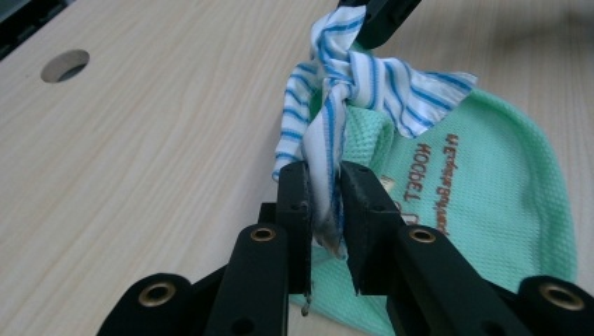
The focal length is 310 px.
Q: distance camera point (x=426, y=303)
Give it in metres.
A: 0.056 m.
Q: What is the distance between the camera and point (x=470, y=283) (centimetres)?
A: 5.6 cm.
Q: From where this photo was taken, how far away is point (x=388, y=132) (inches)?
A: 5.2 in.
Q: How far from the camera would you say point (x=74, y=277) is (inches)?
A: 7.4 in.
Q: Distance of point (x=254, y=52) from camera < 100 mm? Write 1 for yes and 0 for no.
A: 0
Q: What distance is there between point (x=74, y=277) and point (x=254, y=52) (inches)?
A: 8.7 in.
